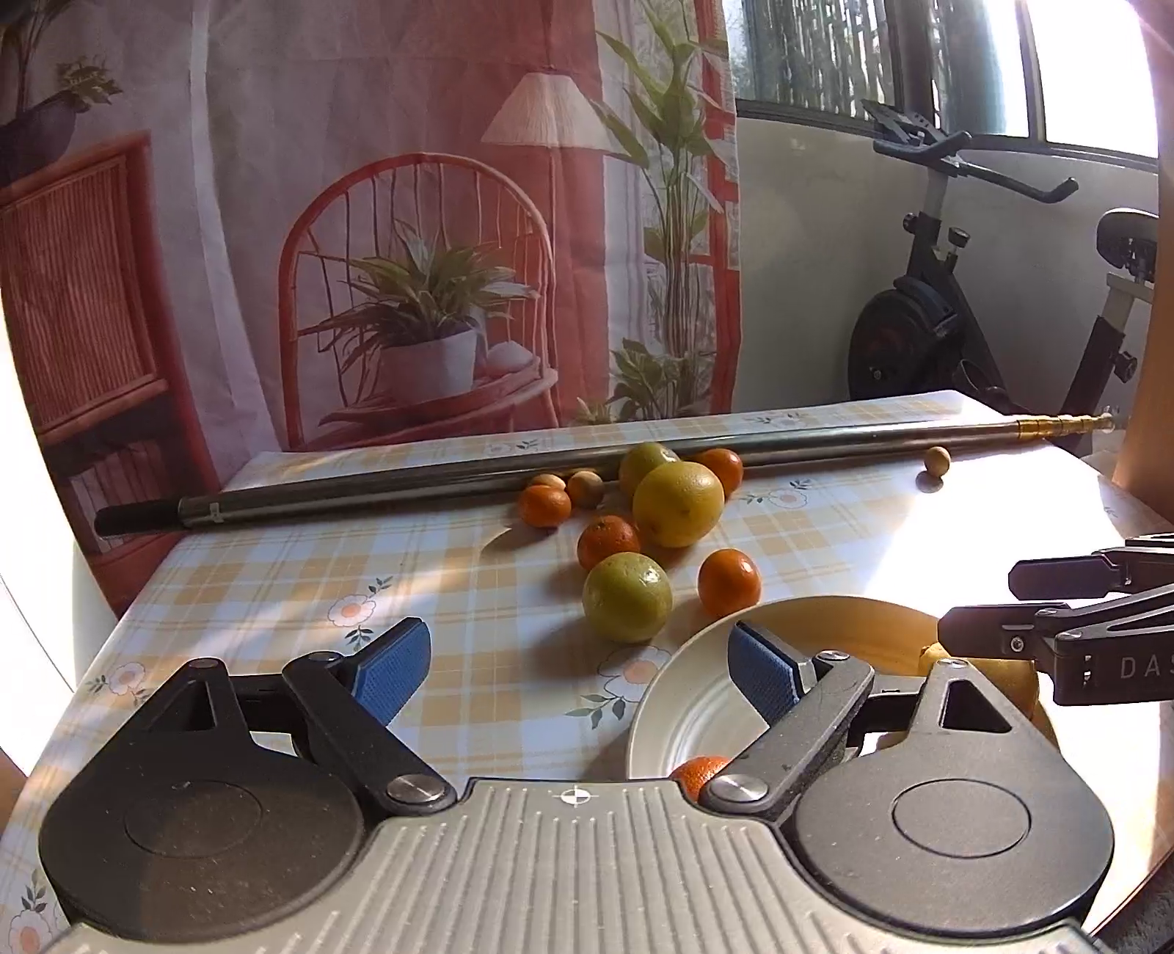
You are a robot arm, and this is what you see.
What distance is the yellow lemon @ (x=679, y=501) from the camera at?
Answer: Roughly 330 mm from the viewpoint.
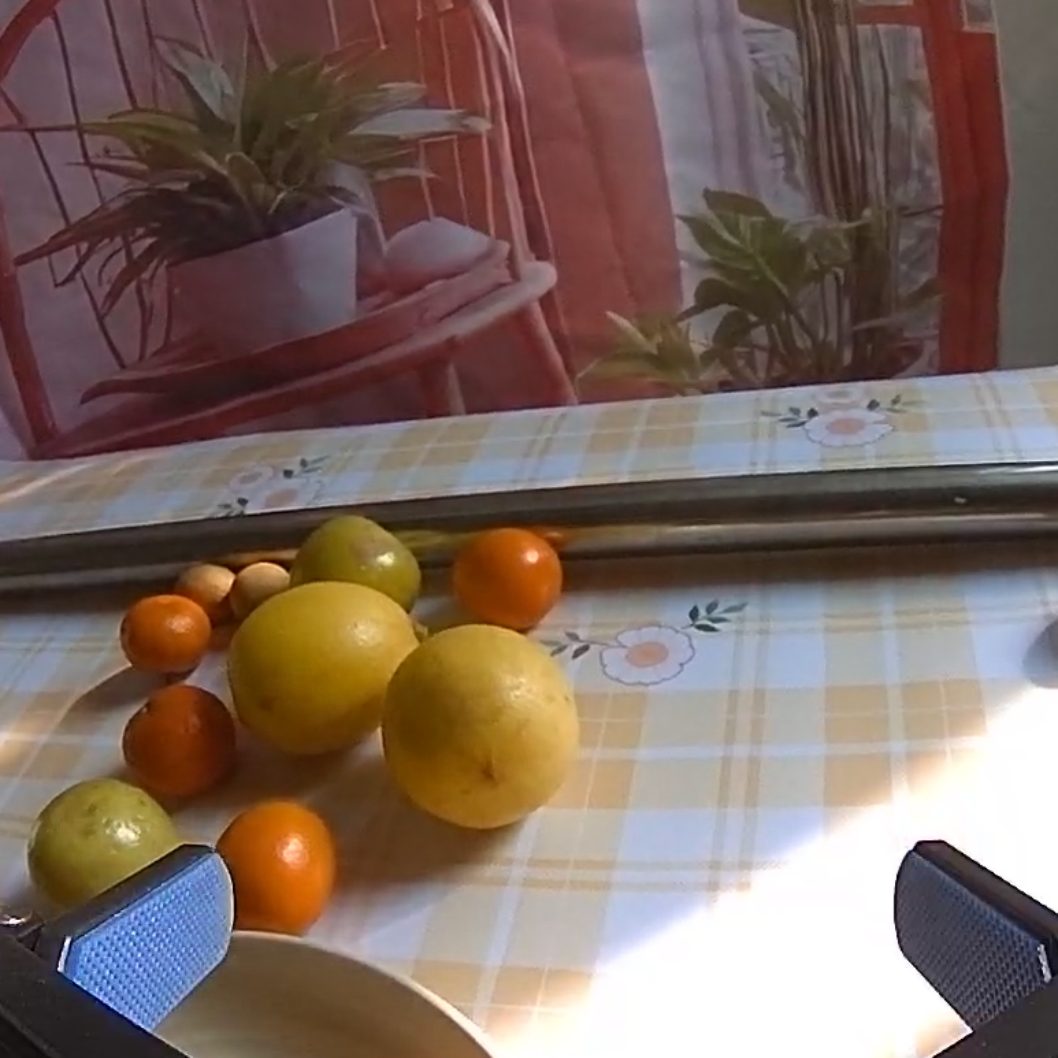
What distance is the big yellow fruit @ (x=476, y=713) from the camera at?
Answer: Roughly 268 mm from the viewpoint.
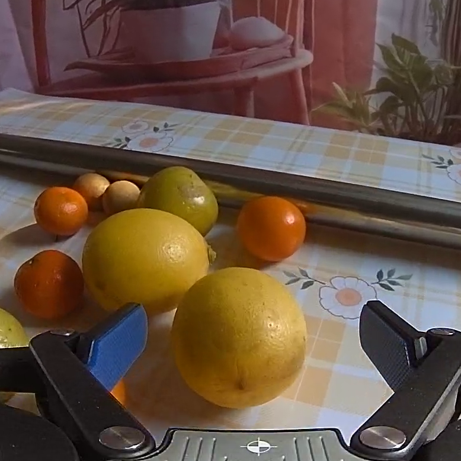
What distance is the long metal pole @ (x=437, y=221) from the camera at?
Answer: Roughly 240 mm from the viewpoint.
